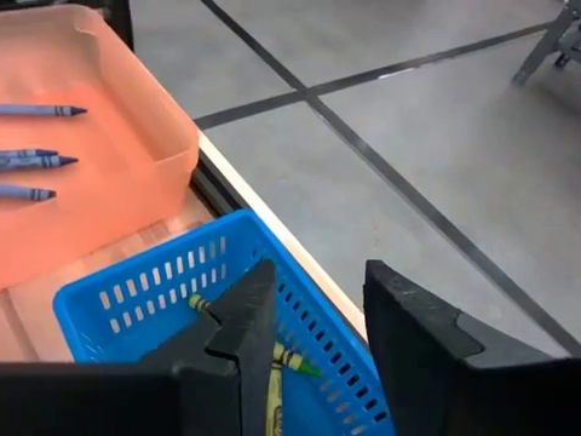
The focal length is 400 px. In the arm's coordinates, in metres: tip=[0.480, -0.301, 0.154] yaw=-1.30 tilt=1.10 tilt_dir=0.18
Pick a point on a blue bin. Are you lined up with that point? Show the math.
Blue bin: at (121, 309)
Spot straight below the gripper: (259, 423)
Error right in the picture ≈ -0.081 m
Error up in the picture ≈ 0.044 m
Picture right, in the arm's axes = (cos(yaw), sin(yaw)) = (cos(-1.30), sin(-1.30)) = (0.267, -0.964)
Picture up, in the arm's axes = (-sin(yaw), cos(yaw)) = (0.964, 0.267)
Move = error right · picture right + error up · picture up = -0.081 · (0.267, -0.964) + 0.044 · (0.964, 0.267) = (0.021, 0.090) m
Goal = tip + move = (0.480, -0.301) + (0.021, 0.090) = (0.501, -0.211) m
Length of the move = √(0.021² + 0.090²) = 0.092 m
Lined up (within 0.02 m)? 0.092 ≥ 0.02, so no
